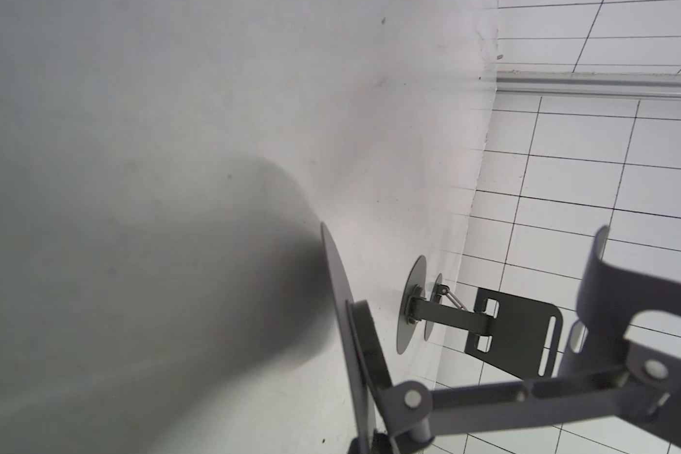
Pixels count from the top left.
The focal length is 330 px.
1. For the next grasp on the grey phone stand near [481, 405], shift left or shift right?
right
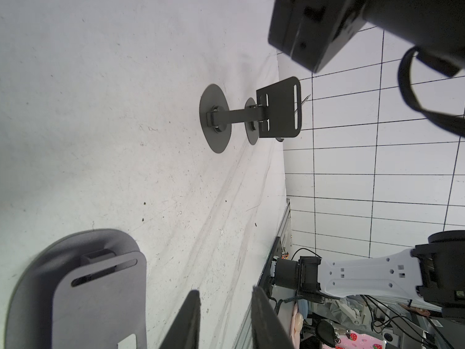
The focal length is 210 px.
2. For the next grasp on the black stand near [235, 116], shift left or shift right?
right
